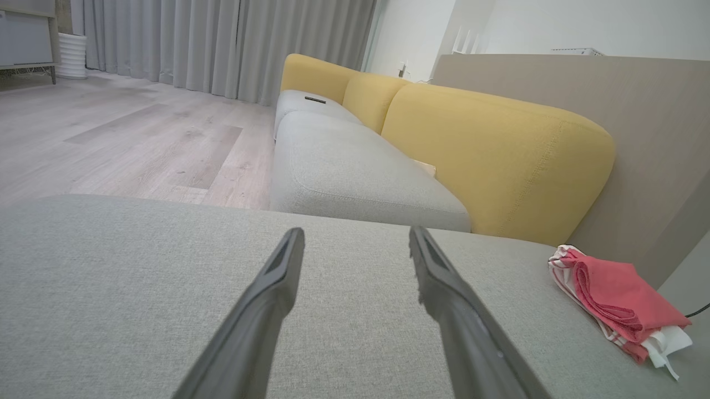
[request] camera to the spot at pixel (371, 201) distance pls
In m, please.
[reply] Roughly 0.690m from the viewpoint.
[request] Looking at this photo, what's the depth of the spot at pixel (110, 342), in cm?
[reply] Depth: 19.2cm.
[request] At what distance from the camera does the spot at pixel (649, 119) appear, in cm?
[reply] 70.5cm or so.
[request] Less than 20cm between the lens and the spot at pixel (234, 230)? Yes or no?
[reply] No
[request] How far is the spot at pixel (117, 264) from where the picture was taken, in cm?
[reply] The depth is 25.9cm.
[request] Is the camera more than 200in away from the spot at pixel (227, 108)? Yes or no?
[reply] No
